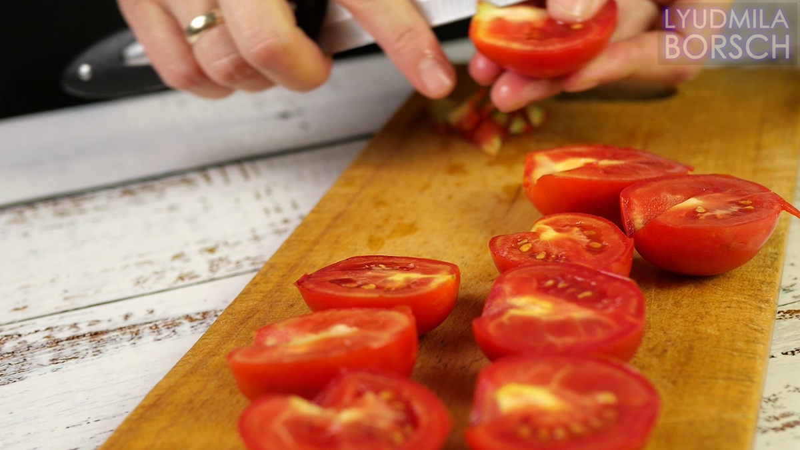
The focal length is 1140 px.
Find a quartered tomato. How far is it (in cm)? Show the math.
Location: (324, 350)
Opposite edges: (231, 369), (415, 331)
Span in the image = sqrt((415 - 231)^2 + (369 - 331)^2) = 188 px
Physical span ≈ 5.4 cm
Depth = focal length * physical span / span in the image = 1140 * 5.4 / 188 = 32.7 cm
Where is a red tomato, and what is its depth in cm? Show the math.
Location: (349, 417)
Opposite edges: (239, 423), (447, 413)
Span in the image = sqrt((447 - 239)^2 + (423 - 413)^2) = 208 px
Physical span ≈ 5.5 cm
Depth = focal length * physical span / span in the image = 1140 * 5.5 / 208 = 30.1 cm
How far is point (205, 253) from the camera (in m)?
0.474
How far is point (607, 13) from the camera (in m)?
0.480
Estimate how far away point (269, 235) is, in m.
0.488
